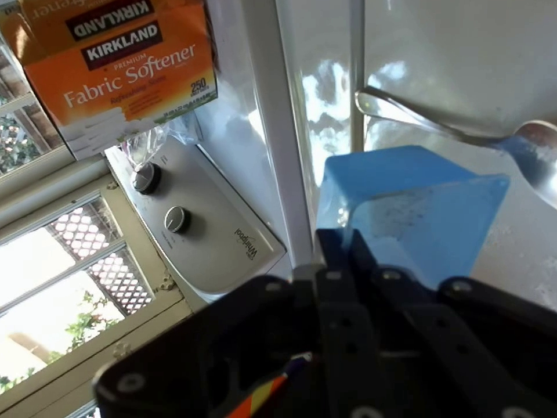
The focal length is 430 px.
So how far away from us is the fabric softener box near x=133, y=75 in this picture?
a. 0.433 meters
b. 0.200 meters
a
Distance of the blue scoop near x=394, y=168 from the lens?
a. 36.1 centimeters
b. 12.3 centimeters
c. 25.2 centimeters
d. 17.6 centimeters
d
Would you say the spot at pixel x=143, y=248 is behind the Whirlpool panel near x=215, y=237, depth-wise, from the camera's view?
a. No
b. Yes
b
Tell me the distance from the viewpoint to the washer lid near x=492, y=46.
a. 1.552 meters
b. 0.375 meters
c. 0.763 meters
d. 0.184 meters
d
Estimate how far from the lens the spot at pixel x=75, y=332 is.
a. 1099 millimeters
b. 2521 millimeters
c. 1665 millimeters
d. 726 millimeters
a
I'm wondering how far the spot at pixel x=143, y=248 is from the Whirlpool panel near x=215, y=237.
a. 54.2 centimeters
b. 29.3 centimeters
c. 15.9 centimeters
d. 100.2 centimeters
a
